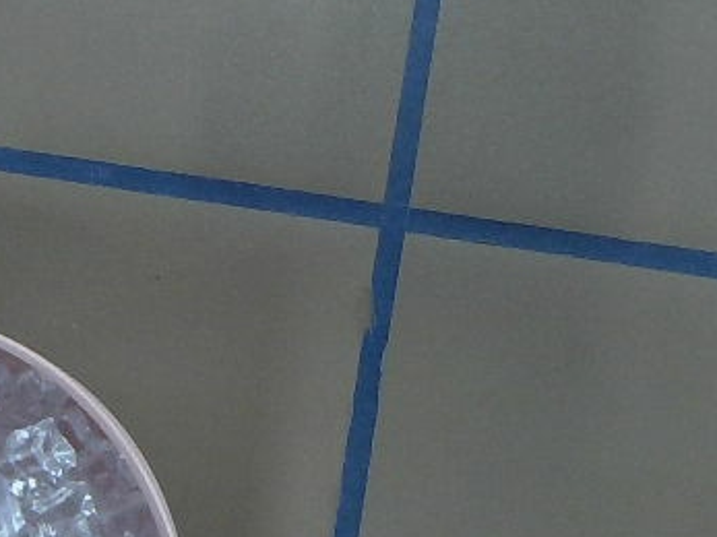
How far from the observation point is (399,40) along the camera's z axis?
386 millimetres

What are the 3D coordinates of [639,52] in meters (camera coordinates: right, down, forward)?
(0.112, -0.086, 0.388)

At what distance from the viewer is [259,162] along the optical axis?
0.383m

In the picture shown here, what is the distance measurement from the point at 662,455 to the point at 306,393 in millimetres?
138

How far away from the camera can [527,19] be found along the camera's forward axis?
387 millimetres

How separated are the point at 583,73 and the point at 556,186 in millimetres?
47

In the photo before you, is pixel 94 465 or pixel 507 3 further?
pixel 507 3

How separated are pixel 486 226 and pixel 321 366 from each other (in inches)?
3.38

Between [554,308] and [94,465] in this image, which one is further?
[554,308]

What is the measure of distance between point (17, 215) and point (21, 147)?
0.093 ft

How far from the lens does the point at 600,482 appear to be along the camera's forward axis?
1.252ft

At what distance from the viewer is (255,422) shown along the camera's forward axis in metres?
0.380

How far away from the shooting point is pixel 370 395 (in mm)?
381

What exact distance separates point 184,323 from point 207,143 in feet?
0.241

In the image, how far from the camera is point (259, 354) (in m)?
0.381

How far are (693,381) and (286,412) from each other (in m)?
0.157

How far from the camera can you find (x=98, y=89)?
0.384 m

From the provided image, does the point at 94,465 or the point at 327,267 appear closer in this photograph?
the point at 94,465

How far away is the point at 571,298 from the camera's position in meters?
0.384

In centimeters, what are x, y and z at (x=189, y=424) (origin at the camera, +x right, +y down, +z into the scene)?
(-6.7, 6.2, 37.9)

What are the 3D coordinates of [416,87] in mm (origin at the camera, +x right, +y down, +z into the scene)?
(23, -73, 386)
